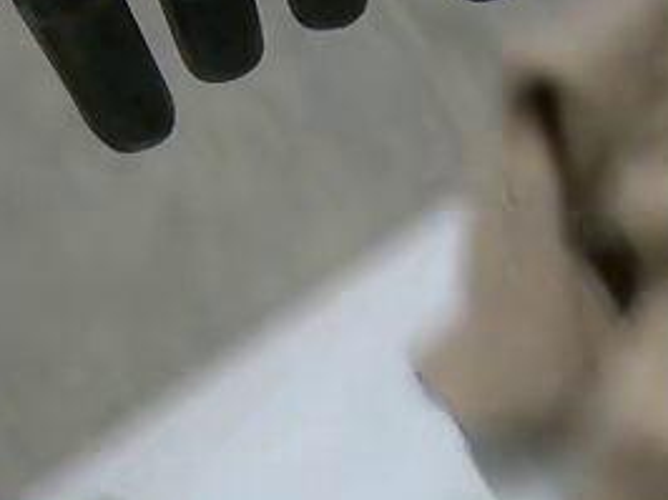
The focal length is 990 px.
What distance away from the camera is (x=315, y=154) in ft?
2.343

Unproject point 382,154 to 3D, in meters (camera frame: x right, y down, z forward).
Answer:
(0.037, -0.068, 0.724)

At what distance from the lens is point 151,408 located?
72.2 cm

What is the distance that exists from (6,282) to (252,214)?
16.5 centimetres

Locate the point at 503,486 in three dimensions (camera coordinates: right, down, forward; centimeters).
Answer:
(6.2, 8.7, 35.5)

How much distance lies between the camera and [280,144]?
2.326 feet

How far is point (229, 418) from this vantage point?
61.2cm

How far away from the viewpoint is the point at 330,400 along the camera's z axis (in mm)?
535

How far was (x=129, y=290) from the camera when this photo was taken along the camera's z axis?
0.706 meters

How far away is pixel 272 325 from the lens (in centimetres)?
72.8

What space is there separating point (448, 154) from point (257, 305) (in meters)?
0.177

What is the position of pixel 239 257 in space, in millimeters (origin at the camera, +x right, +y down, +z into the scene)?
(-64, 7, 716)

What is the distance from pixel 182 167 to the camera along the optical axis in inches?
27.52

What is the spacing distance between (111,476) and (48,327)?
113mm

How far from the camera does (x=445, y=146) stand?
732 mm
